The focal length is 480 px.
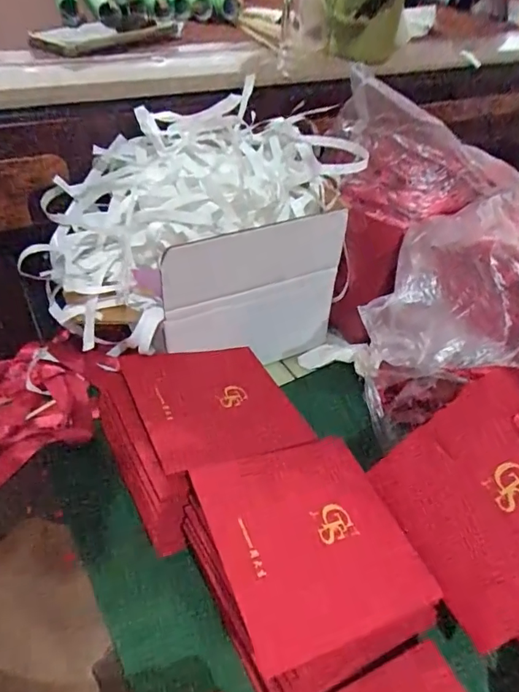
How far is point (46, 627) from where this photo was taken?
344mm

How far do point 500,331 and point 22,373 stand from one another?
17.83 inches

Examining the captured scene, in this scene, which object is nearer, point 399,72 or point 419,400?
point 419,400

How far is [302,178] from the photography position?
0.460m

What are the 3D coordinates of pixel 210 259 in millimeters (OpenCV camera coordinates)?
(-43, -75, 415)

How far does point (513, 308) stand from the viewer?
390 mm

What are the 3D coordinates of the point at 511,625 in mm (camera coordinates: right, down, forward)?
(166, 184, 317)

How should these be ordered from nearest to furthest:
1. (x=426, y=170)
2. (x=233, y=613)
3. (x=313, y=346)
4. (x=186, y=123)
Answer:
1. (x=233, y=613)
2. (x=186, y=123)
3. (x=426, y=170)
4. (x=313, y=346)

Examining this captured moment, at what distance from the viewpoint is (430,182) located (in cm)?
48.1

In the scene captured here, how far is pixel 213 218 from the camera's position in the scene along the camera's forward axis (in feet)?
1.386

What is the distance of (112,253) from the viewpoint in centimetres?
41.5

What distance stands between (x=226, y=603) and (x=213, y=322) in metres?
0.247

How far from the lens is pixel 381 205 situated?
49.6 centimetres

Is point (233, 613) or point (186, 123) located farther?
point (186, 123)

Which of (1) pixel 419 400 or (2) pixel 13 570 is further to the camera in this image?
(1) pixel 419 400

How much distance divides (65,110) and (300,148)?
22.3 centimetres

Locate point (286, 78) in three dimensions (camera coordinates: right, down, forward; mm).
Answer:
(31, -310, 558)

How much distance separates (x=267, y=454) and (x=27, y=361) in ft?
0.951

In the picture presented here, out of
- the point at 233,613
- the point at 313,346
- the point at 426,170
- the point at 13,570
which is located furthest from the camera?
the point at 313,346

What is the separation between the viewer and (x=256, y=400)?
441 mm

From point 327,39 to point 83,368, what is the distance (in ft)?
1.509

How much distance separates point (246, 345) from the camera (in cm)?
50.9

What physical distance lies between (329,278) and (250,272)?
9.4 cm
